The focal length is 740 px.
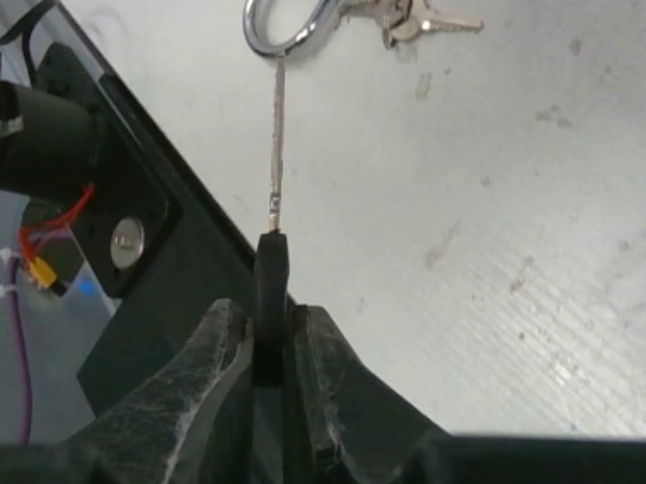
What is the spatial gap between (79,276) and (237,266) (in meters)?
0.139

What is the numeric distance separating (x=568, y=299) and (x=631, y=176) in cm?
4.5

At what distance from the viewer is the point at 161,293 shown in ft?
1.290

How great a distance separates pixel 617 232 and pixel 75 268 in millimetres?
319

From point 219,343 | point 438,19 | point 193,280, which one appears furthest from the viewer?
point 193,280

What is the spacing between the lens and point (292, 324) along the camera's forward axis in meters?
0.133

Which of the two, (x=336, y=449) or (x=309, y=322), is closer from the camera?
(x=336, y=449)

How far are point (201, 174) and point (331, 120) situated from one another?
0.088 metres

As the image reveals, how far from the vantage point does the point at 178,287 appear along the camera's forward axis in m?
0.385

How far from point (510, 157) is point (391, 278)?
67mm

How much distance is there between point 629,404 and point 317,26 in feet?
0.683

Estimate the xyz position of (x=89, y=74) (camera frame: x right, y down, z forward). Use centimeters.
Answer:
(-15.5, -11.1, 47.8)

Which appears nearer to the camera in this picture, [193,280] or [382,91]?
[382,91]

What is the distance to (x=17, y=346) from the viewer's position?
46.7cm

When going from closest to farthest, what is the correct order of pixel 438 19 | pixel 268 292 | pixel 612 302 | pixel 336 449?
1. pixel 336 449
2. pixel 268 292
3. pixel 612 302
4. pixel 438 19

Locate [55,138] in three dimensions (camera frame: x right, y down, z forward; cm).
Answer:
(-15.1, -5.8, 40.9)

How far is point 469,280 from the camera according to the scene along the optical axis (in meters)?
0.279

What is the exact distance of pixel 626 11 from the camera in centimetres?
25.7

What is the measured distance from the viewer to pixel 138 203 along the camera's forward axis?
1.333ft

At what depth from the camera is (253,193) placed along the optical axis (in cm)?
36.3

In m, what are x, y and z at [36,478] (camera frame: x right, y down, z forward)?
(-0.014, 0.012, 0.036)

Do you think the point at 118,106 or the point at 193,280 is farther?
the point at 118,106

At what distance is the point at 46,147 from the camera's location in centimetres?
40.6
